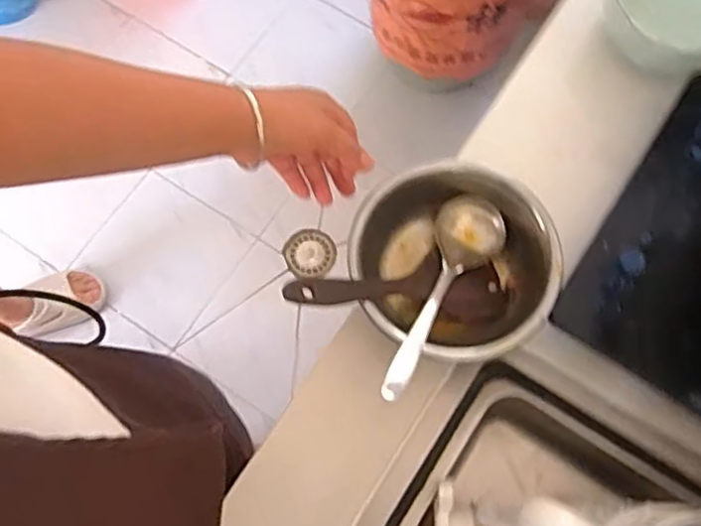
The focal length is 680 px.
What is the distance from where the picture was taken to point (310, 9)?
172.8 cm

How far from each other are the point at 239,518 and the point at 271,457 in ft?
0.174

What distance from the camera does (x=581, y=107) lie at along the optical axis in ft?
2.164

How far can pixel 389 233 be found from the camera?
0.596m

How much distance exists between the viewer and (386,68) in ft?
5.376

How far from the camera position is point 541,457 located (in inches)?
25.70

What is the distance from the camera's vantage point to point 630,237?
1.873 feet

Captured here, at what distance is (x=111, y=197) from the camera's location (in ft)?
4.765

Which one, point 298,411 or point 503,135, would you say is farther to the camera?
point 503,135

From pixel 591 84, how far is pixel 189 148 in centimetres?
40.0

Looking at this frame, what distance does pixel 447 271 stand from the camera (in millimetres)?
573

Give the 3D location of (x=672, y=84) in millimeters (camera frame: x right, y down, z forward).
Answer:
(300, -166, 628)

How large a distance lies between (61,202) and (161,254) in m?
0.235

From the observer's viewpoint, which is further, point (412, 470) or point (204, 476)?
point (412, 470)

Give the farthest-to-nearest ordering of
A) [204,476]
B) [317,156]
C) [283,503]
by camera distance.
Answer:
[317,156]
[283,503]
[204,476]

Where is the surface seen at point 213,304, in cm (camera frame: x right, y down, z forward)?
(-29.6, 8.9, 146.5)

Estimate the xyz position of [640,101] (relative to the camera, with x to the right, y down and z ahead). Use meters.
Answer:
(0.275, -0.153, 0.640)

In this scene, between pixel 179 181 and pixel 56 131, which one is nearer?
pixel 56 131

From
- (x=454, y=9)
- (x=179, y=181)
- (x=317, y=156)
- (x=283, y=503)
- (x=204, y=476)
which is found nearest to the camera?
(x=204, y=476)

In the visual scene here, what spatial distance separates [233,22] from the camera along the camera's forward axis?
5.738 ft

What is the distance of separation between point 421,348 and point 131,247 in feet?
3.589

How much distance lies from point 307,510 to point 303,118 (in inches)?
12.22

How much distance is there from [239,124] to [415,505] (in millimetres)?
335
